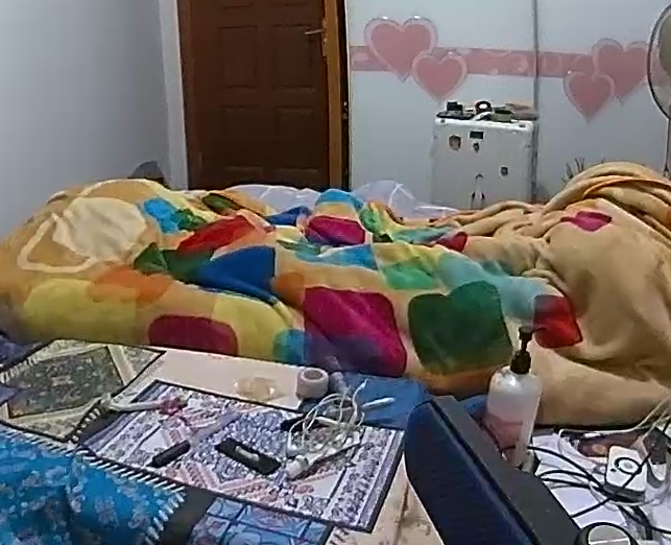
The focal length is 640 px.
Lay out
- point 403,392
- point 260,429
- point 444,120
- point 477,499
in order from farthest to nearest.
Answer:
point 444,120 > point 403,392 > point 260,429 > point 477,499

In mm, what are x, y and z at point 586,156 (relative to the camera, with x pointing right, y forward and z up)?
(1057, 2466, 437)

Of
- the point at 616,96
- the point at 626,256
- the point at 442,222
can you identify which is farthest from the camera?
the point at 616,96

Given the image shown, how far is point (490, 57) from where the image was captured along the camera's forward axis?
7.898 ft

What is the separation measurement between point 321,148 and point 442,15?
103.3cm

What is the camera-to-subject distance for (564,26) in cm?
232.8

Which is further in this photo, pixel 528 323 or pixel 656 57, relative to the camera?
pixel 656 57

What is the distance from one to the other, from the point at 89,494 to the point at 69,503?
22mm

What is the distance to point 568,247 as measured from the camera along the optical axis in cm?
97.2

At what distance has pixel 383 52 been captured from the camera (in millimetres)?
2461

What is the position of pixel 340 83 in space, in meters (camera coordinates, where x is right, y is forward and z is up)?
(0.043, 2.522, 0.752)

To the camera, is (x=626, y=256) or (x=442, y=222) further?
(x=442, y=222)

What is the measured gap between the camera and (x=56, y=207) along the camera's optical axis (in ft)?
3.87

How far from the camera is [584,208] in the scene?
1054mm

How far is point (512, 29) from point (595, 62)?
368 millimetres

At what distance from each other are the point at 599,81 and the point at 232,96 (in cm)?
184.1

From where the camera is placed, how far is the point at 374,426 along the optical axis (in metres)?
0.72

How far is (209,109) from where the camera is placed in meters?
3.25

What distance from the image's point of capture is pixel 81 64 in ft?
7.90

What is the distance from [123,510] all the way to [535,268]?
0.72 metres

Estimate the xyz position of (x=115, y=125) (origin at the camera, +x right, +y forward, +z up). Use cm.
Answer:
(-99.4, 276.0, 67.6)

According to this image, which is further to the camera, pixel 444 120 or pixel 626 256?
pixel 444 120

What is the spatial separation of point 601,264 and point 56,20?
7.105 ft
